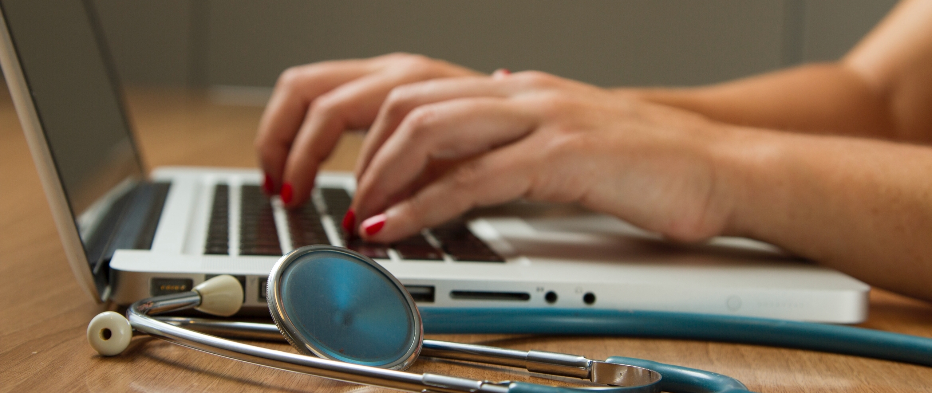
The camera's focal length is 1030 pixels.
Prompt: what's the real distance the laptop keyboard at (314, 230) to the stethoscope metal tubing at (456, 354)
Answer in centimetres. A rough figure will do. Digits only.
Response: 14

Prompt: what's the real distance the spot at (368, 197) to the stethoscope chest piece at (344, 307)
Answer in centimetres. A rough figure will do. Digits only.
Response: 13

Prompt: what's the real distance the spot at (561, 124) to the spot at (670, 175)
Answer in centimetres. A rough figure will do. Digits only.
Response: 5

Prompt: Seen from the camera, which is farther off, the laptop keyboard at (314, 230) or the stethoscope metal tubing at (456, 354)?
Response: laptop keyboard

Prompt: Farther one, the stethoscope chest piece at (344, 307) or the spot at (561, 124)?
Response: spot at (561, 124)

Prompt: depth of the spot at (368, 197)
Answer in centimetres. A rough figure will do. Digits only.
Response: 40

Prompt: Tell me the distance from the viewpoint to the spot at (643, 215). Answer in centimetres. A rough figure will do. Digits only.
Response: 38

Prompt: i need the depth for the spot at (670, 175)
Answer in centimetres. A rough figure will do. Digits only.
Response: 38

